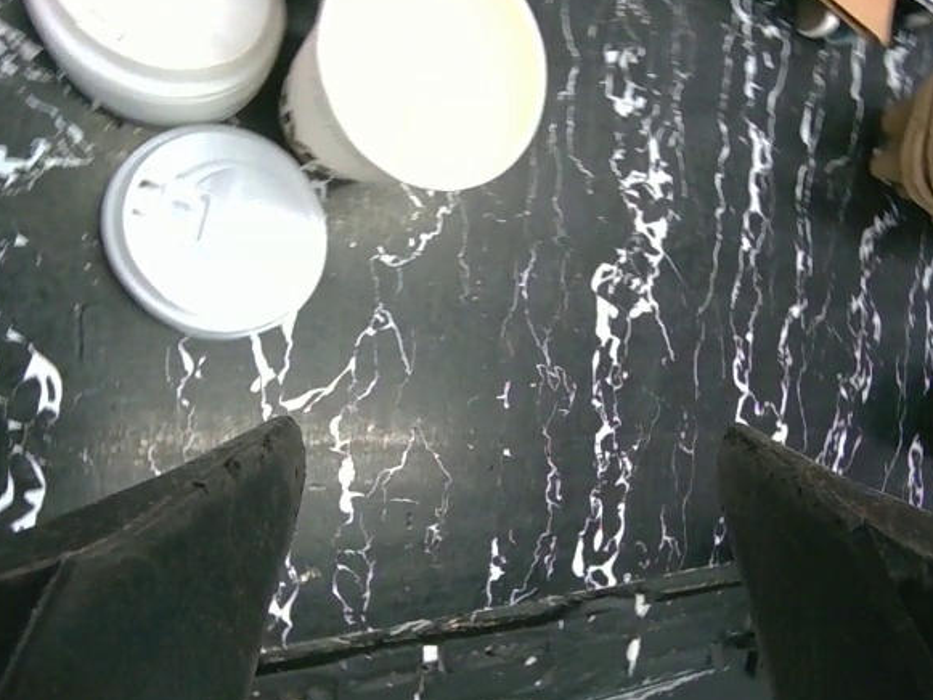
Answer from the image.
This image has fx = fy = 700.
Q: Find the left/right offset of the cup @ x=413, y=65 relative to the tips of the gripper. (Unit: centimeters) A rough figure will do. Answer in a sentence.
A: The lateral offset of the cup @ x=413, y=65 from the gripper fingertips is 3 cm left.
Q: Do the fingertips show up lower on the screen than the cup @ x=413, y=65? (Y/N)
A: Y.
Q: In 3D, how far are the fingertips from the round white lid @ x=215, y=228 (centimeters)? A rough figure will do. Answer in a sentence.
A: Distance from the claw tips to the round white lid @ x=215, y=228 is estimated at 20 cm.
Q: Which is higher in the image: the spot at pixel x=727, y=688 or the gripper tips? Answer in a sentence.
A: The gripper tips are higher in the image.
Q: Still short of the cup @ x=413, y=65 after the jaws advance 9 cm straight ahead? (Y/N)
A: Y
